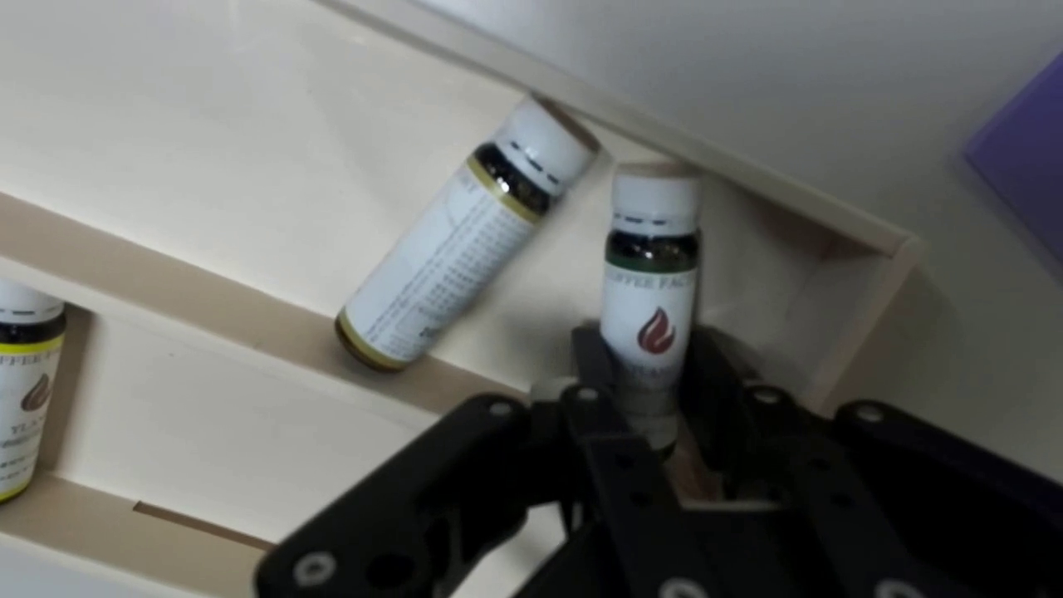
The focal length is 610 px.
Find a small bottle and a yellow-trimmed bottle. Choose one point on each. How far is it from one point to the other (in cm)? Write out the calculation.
Small bottle: pixel (651, 282), depth ~ 14.3 cm
Yellow-trimmed bottle: pixel (445, 267), depth ~ 14.8 cm
Difference in the image plane ~ 4.9 cm
Depth difference = 14.8 - 14.3 = 0.5 cm
Total distance = sqrt(difference in the image plane**2 + depth difference**2) = sqrt(4.9**2 + 0.5**2) = 4.9 cm
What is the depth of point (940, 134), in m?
0.156
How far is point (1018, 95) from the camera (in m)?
0.152
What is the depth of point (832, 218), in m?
0.144
